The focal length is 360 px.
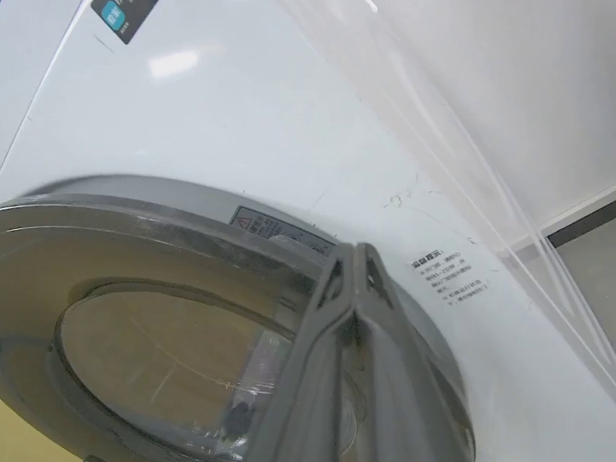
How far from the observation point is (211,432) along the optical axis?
47.6 centimetres

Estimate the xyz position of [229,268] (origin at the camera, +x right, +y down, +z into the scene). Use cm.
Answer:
(-4.3, 2.1, 20.4)

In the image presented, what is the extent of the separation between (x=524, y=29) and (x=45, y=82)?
65.1 centimetres

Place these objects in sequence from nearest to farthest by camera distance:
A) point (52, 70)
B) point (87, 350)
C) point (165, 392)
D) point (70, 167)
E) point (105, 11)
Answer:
point (105, 11)
point (52, 70)
point (70, 167)
point (87, 350)
point (165, 392)

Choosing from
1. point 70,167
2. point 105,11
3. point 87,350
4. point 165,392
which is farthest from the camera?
point 165,392

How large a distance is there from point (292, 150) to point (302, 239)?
0.051 metres

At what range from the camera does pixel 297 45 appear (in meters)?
0.173

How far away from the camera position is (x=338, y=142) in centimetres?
19.4

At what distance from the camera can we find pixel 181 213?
0.209 m

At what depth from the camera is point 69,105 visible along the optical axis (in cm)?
22.3

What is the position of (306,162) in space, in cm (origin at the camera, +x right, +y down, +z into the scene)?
(0.0, -3.9, 20.6)

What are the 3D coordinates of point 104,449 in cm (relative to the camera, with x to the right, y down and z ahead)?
(-24.6, 26.5, 45.5)

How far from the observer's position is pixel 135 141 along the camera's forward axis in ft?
0.737

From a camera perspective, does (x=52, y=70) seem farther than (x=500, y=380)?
No

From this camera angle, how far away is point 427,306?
0.803 ft

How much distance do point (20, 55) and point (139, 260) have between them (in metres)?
0.130

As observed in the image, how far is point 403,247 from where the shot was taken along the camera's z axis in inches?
8.75

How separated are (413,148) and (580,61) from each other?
580 mm

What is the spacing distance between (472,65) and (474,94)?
0.161 feet

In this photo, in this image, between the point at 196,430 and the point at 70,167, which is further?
the point at 196,430

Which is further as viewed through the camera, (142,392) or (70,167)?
(142,392)

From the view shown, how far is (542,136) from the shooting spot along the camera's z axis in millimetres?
628

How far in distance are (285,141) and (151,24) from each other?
0.085 m
